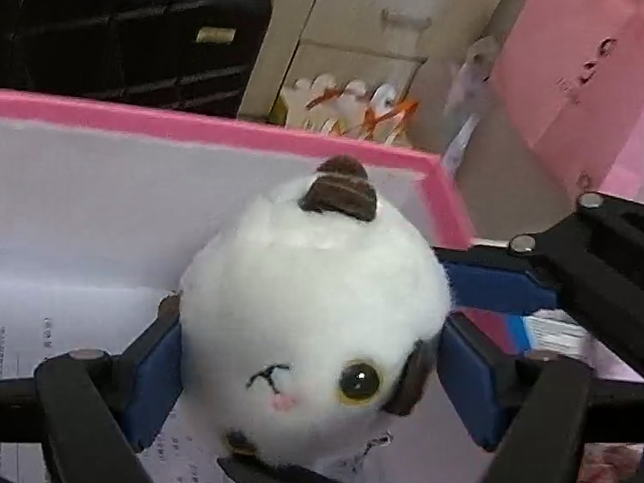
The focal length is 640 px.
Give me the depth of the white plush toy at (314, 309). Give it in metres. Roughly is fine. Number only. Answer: 0.13
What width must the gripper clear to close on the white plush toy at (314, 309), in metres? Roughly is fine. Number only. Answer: 0.07
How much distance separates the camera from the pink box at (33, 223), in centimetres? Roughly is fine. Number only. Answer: 24
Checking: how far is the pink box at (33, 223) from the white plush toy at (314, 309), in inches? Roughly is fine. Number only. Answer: 6
